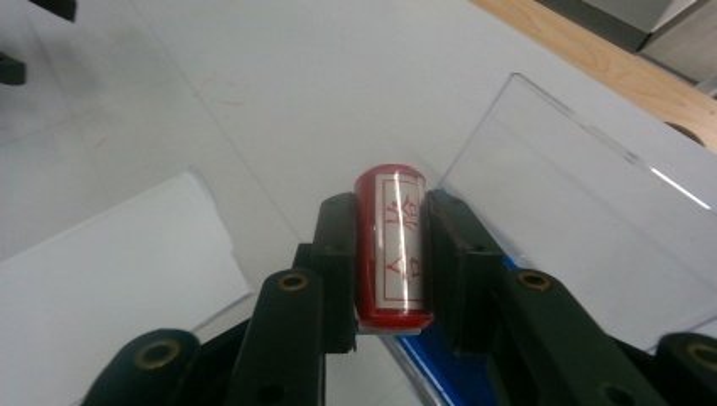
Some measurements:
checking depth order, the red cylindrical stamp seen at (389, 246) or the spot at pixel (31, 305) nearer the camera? The red cylindrical stamp seen at (389, 246).
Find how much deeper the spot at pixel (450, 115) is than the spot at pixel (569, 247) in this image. About 0.064 m.
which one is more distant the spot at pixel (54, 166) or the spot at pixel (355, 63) The spot at pixel (355, 63).
